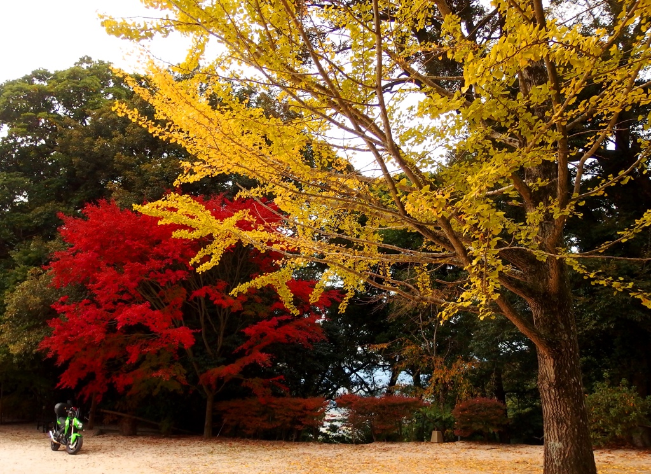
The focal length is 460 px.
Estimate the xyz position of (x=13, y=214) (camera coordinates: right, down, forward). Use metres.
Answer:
(-7.39, -0.54, 10.92)

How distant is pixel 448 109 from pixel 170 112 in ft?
5.59

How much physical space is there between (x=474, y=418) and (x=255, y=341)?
13.1 ft

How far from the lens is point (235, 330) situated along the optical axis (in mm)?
9320

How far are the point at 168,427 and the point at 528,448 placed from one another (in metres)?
6.51

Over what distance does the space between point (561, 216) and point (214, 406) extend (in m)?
7.66

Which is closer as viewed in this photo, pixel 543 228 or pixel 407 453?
pixel 543 228

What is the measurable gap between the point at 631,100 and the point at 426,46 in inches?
48.4

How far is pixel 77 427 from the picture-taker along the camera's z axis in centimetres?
694

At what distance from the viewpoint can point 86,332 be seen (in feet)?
23.0

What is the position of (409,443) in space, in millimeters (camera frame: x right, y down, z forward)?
(1507, 3684, 8258)

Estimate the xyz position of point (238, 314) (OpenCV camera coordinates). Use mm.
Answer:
(-1830, 1623, 9664)

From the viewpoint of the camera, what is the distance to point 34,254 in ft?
33.0

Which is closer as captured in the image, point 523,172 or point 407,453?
point 523,172

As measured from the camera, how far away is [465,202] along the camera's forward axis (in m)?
2.22

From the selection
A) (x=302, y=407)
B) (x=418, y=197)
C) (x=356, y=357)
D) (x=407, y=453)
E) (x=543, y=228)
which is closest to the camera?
(x=418, y=197)

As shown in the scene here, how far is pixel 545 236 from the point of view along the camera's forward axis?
3.82 metres

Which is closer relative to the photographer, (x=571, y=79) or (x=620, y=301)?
(x=571, y=79)

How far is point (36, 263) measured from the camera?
10.3 meters

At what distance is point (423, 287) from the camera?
4.27m

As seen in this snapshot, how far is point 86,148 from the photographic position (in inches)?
432

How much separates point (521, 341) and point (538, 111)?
5.36 metres

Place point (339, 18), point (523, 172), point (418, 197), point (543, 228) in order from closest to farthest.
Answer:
point (418, 197) < point (339, 18) < point (543, 228) < point (523, 172)
